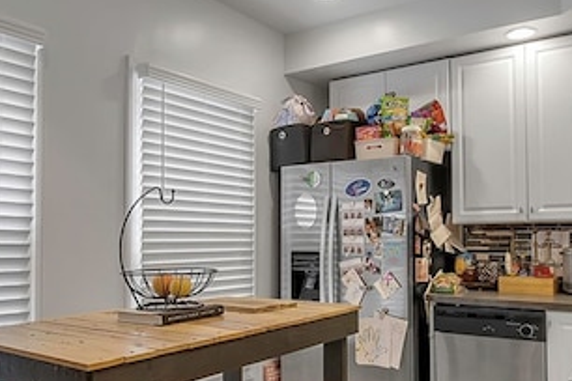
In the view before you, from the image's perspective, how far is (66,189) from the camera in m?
2.63

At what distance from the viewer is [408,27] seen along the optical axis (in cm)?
353

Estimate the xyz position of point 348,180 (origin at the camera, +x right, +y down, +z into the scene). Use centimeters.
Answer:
(40, -5, 346)

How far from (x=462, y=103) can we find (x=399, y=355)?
5.48 ft

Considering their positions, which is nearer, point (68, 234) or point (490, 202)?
point (68, 234)

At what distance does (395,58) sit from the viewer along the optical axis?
3.74 metres

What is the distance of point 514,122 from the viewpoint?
11.0 feet

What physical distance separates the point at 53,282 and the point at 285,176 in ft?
5.59

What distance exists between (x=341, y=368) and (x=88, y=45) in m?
1.99

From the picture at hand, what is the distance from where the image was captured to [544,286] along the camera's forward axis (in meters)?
3.23

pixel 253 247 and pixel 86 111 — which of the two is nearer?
pixel 86 111

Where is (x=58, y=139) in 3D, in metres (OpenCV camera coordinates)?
(-1.07, -0.23, 2.62)

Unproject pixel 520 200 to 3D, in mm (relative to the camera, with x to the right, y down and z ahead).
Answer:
(1447, 72, 3317)

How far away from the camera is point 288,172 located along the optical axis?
3718 mm

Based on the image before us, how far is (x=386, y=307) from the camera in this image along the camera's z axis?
10.6ft

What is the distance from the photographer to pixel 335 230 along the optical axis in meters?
3.47

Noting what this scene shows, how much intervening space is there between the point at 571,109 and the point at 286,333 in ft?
7.94

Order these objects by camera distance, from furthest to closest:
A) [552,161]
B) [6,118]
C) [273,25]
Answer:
[273,25] > [552,161] > [6,118]

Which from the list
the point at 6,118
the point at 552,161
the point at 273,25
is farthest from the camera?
the point at 273,25

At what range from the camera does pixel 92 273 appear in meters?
2.71

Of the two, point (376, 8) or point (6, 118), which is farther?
point (376, 8)

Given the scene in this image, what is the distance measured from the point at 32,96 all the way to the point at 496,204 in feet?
8.74

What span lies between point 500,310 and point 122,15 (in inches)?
103
